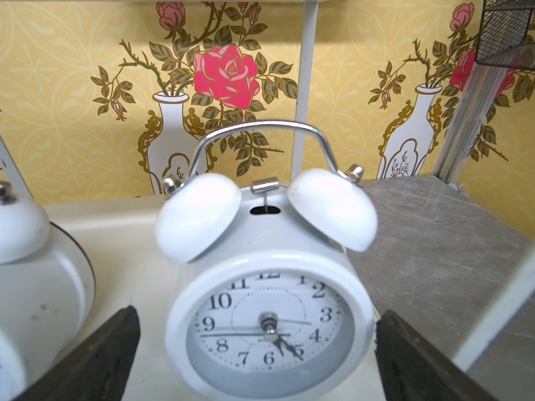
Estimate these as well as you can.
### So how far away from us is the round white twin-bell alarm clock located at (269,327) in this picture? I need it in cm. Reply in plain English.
9.1 centimeters from the camera.

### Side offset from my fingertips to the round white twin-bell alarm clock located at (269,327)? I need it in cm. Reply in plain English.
Something like 0.7 centimeters right.

